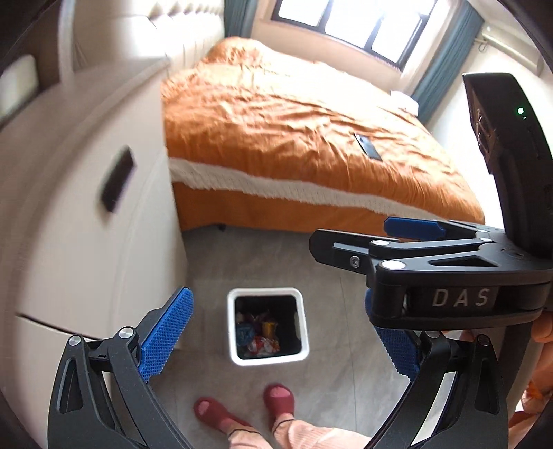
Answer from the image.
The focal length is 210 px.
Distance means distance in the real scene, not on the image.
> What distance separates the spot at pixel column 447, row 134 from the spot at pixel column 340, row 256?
250.2cm
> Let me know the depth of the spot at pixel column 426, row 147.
103.7cm
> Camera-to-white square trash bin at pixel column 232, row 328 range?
49.0cm
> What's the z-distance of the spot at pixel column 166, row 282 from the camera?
42.9cm
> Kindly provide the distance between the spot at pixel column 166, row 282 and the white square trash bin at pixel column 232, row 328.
20.1cm
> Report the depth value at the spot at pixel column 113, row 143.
15.1cm
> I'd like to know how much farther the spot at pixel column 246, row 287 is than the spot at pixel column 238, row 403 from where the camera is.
27.3cm
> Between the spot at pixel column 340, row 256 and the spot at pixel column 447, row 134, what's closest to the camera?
the spot at pixel column 340, row 256
